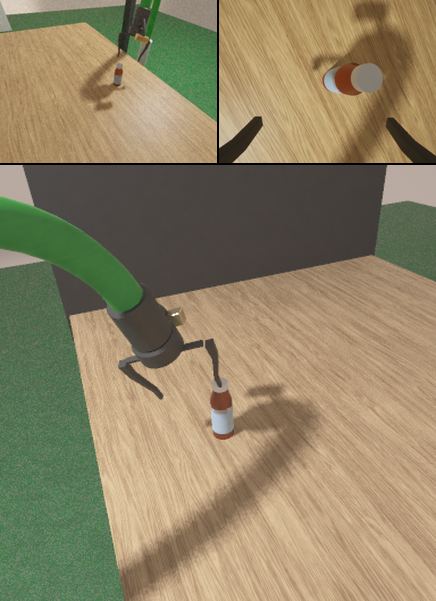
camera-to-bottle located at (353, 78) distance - 14 centimeters
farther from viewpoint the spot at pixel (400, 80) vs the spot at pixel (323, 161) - the spot at pixel (400, 80)
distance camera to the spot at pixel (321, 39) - 25 centimeters
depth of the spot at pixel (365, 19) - 27 centimeters
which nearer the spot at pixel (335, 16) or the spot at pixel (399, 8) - the spot at pixel (335, 16)
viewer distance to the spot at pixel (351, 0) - 26 centimeters
